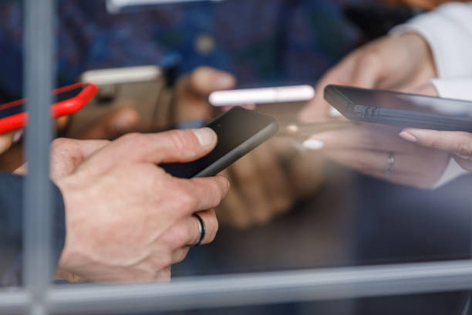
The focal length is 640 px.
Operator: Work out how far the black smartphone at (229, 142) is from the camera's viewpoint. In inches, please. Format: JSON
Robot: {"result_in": 18.2}
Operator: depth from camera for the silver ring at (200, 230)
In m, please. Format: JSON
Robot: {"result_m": 0.454}
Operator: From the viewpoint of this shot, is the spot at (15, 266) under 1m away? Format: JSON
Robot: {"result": true}
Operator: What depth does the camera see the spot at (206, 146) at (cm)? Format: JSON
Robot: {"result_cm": 46.2}
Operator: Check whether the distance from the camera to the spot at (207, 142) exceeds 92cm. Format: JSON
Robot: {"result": false}
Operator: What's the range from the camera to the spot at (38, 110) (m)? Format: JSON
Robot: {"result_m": 0.357}
